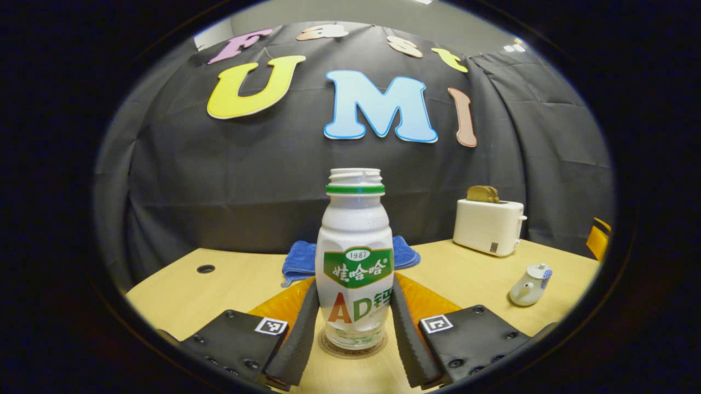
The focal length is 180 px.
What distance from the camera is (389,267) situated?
0.108m

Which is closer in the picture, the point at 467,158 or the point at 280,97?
the point at 280,97

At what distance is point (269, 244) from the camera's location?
1.564ft

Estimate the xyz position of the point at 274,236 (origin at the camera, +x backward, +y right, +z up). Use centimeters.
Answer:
(-47.5, -22.6, -12.3)

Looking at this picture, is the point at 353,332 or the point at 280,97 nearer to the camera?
the point at 353,332

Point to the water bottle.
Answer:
(355, 257)

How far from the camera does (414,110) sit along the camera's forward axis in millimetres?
520

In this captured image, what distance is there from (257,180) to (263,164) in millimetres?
55

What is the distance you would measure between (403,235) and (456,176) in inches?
12.85

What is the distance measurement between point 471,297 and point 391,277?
27.6cm

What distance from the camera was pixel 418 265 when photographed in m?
0.403

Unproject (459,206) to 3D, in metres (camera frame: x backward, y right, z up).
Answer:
(-0.490, 0.356, -0.024)

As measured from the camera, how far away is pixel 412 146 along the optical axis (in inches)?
20.69

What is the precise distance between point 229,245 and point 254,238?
10.7 cm

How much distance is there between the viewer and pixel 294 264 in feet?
1.224

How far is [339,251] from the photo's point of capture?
3.91 inches

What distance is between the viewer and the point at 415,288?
4.15 inches

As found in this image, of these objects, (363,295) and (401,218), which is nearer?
(363,295)
